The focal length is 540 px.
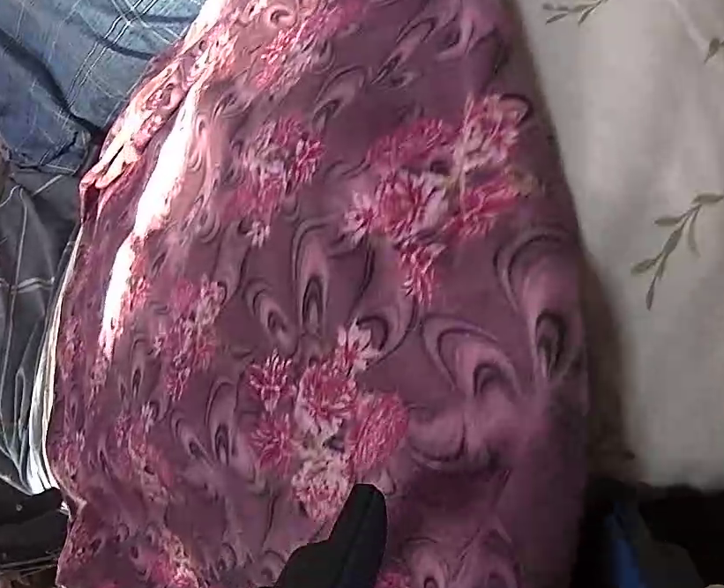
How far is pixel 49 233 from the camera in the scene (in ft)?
2.491

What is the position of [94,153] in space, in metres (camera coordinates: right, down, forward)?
(-0.404, -0.212, 0.724)

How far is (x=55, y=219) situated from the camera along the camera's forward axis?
76.1 cm

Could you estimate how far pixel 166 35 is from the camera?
1.831 feet

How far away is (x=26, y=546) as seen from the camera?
0.458m

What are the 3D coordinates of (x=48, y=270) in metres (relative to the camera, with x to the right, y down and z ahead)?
(-0.487, -0.049, 0.737)

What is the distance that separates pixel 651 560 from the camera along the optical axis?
0.076m

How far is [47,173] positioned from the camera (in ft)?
2.507

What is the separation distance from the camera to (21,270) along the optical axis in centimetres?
71.6

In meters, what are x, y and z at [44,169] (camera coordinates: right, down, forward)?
(-0.527, -0.211, 0.766)

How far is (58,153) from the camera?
73.8 cm

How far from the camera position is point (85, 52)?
0.594 meters
